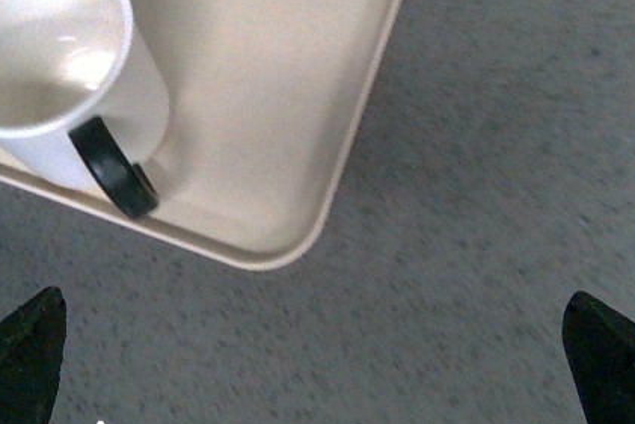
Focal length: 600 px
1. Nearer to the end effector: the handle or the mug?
Should be the handle.
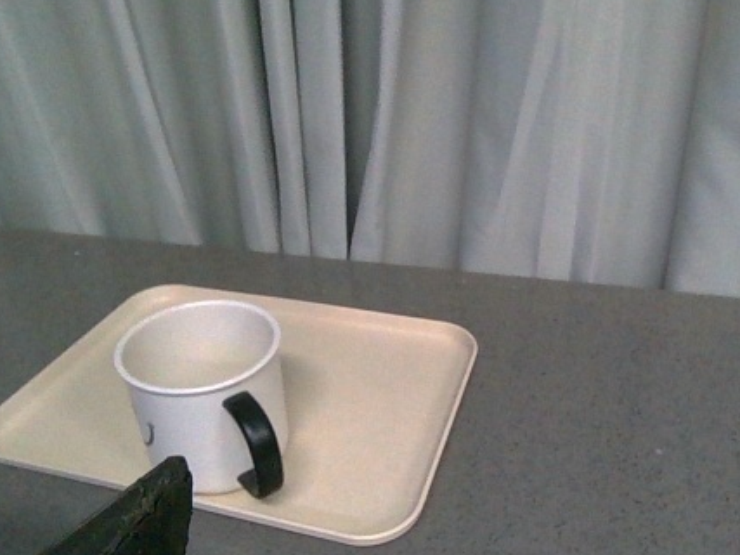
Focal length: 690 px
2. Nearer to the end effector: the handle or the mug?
Should be the handle.
